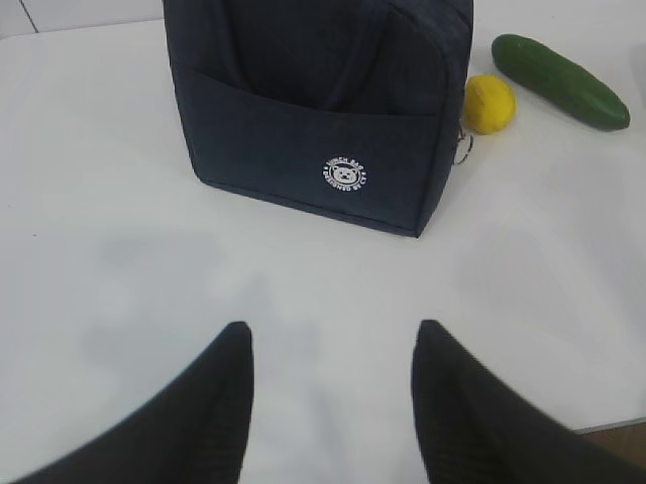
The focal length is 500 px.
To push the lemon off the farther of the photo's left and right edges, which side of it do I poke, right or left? right
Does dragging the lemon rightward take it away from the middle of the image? yes
